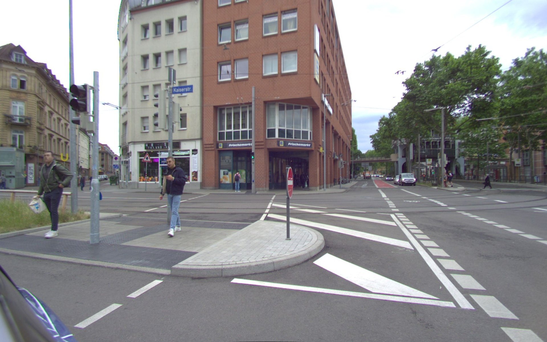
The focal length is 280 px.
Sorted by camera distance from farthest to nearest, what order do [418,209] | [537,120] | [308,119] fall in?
[537,120], [308,119], [418,209]

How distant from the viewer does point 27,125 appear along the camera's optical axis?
3630 centimetres

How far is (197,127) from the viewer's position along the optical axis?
25543 mm

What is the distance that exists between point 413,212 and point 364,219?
10.2ft

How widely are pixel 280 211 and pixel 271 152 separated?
16.2 metres

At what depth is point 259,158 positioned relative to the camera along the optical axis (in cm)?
2368

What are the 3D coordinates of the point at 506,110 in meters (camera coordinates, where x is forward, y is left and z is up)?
(39.03, -32.63, 7.91)

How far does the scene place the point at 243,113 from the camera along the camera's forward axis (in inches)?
1097

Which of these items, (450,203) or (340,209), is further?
(450,203)

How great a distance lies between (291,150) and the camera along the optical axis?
25.7 metres

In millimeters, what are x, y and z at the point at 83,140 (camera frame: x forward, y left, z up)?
(75721, 49422, 7774)

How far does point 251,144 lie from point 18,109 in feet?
111

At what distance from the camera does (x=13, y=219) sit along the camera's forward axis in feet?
23.9

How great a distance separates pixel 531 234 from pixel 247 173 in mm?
21564

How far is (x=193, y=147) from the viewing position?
25691 millimetres

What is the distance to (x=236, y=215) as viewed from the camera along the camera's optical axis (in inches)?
388

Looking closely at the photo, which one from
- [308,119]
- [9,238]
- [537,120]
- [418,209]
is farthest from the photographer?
[537,120]

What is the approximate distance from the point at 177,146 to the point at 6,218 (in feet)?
63.4

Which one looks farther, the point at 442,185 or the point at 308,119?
the point at 442,185

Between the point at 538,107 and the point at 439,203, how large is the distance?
3916cm

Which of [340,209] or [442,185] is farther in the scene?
[442,185]

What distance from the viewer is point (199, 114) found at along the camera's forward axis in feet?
83.6

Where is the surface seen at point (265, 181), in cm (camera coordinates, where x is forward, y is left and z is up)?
(2365, 36, -90)
